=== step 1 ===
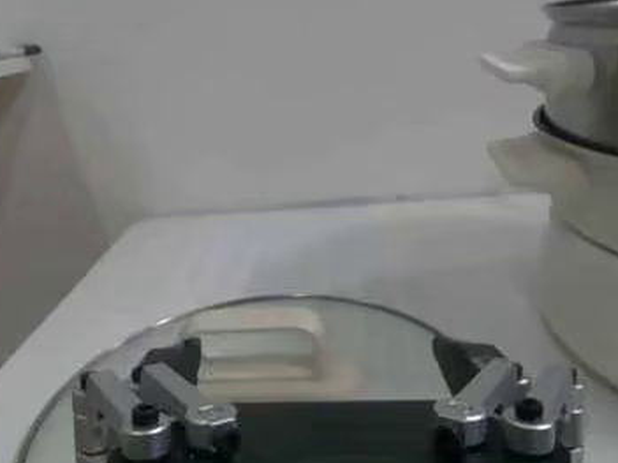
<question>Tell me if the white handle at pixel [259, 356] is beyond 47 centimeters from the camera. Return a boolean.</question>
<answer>False</answer>
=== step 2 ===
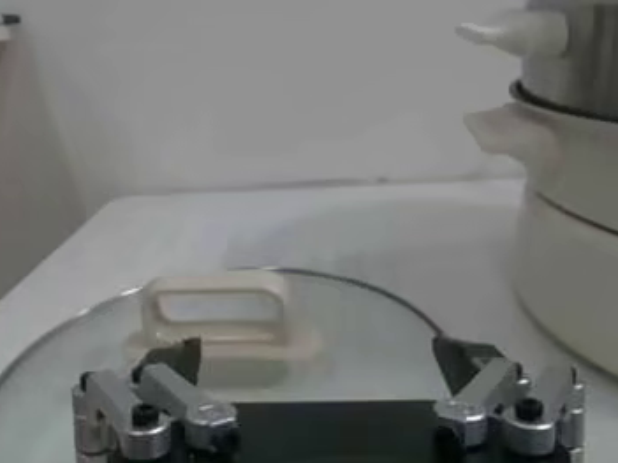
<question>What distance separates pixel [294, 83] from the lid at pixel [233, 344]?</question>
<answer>approx 39.8 centimeters</answer>
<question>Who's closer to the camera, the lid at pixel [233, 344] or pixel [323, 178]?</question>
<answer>That's the lid at pixel [233, 344].</answer>
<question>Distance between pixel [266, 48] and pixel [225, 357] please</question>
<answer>Roughly 40.2 centimeters in a straight line.</answer>
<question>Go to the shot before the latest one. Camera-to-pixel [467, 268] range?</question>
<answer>52.3 centimeters.</answer>
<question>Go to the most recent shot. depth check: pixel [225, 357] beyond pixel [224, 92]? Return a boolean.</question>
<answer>False</answer>
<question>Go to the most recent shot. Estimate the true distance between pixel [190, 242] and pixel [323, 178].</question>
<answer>Straight line: 20.1 centimeters.</answer>
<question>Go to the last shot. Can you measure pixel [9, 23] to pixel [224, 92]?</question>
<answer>My estimate is 25.5 centimeters.</answer>
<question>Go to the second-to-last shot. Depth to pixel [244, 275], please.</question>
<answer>I'd say 54.4 centimeters.</answer>
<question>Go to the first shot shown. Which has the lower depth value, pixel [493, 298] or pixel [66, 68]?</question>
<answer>Pretty sure it's pixel [493, 298].</answer>
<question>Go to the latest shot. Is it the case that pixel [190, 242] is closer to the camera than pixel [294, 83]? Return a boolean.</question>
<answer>True</answer>
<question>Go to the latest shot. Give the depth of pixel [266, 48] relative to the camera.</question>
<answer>Roughly 64.1 centimeters from the viewpoint.</answer>
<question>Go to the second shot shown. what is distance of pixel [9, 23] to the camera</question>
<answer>Somewhere near 63.4 centimeters.</answer>
